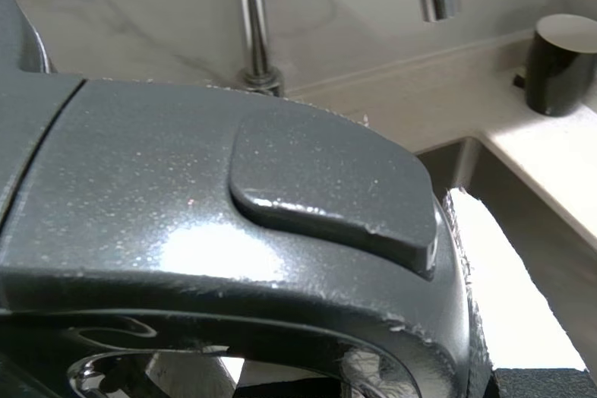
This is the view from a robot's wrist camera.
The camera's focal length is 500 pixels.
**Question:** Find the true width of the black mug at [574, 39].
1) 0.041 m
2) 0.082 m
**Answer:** 2

